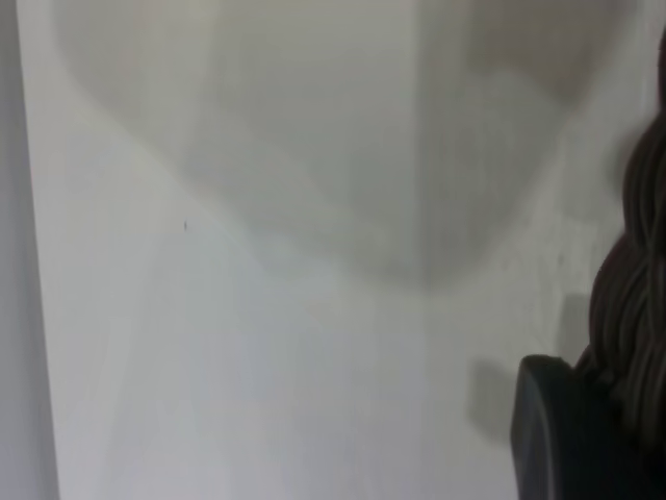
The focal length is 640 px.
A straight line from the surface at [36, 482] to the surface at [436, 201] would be 25.7 cm long.
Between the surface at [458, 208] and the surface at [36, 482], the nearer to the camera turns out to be the surface at [458, 208].
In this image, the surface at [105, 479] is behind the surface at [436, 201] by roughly 10.0 cm.
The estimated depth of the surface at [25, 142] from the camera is 29.9 cm.
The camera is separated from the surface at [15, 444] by 32.7 cm.
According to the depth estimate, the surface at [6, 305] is 31.7 cm from the camera.
